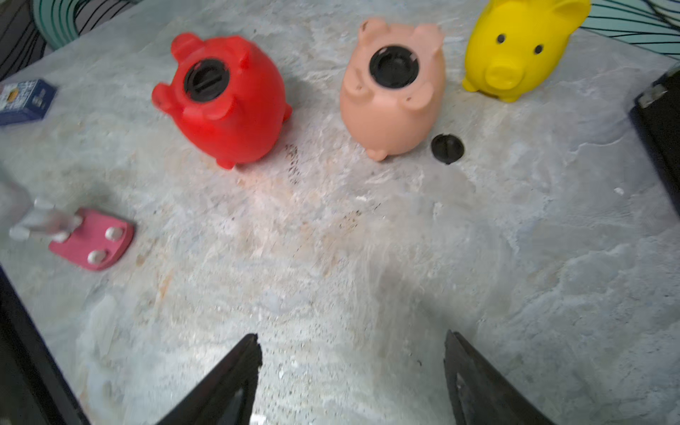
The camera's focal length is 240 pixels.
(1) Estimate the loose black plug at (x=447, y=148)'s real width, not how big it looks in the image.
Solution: 0.038 m.
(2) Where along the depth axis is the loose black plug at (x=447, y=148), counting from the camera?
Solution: 0.281 m.
